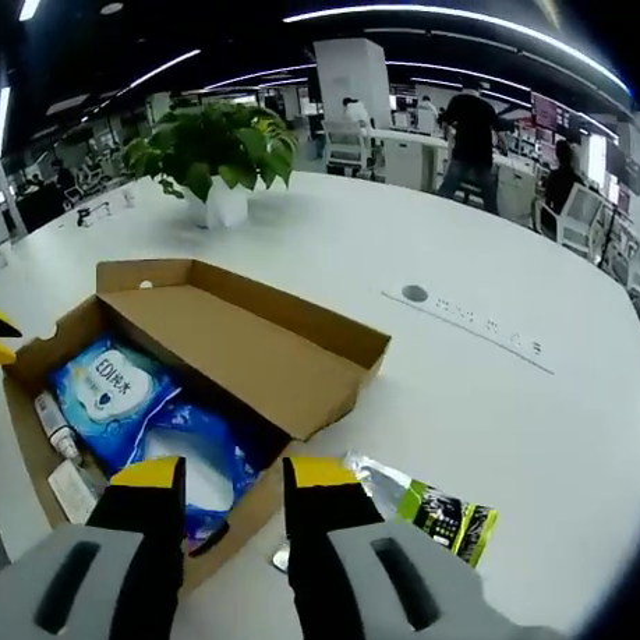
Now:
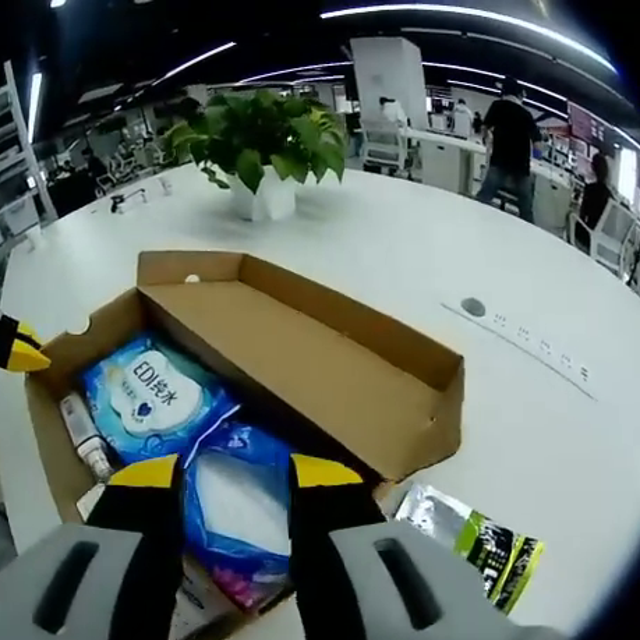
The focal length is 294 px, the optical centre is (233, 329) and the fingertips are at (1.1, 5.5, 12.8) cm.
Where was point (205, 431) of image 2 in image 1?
[151, 411]
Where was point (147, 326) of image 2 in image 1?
[106, 329]
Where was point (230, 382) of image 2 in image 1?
[173, 370]
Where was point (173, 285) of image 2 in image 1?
[128, 291]
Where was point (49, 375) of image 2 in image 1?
[24, 377]
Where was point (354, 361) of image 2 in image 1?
[287, 348]
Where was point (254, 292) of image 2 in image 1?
[201, 293]
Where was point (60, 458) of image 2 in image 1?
[35, 444]
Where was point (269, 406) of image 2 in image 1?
[202, 386]
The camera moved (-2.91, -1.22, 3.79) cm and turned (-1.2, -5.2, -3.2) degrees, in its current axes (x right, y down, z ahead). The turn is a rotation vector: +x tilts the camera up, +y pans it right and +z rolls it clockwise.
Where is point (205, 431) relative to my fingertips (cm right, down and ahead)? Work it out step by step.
In image 1: (151, 411)
Lens distortion: small
With the camera's turn undone = (151, 411) rotated by (1.2, 5.2, 3.2) degrees = (175, 399)
Shift in y = 399 − 431 = -32 px
Pixels from centre = 399 − 329 = 70 px
Depth = (focal length × move down − pixels from centre × move ahead) / shift = (294 × (-1.22) − 70 × 3.79) / (-32) = (-358.68 − 265.3) / (-32) = -623.98 / (-32) = 19.5 cm
Right of the camera ≈ -2.0 cm
Down from the camera ≈ 7.1 cm
From the fingertips = (right, down, depth) − fingertips = (-2.0, 7.1, 19.5) − (1.1, 5.5, 12.8) = (-3.1, 1.6, 6.7) cm
Is that point where the fingertips would close? no
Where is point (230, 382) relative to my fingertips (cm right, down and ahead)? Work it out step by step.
In image 1: (173, 370)
Lens distortion: too large to triangulate
Estimated depth ≈ 21.6 cm
Right of the camera = (x − centre x) × depth / focal length = (230 − 233) × 21.6 / 294 = -0.2 cm
Down from the camera = (y − centre y) × depth / focal length = (382 − 329) × 21.6 / 294 = 3.9 cm
From the fingertips = (right, down, depth) − fingertips = (-0.2, 3.9, 21.6) − (1.1, 5.5, 12.8) = (-1.3, -1.6, 8.8) cm
Is that point where the fingertips would close? no
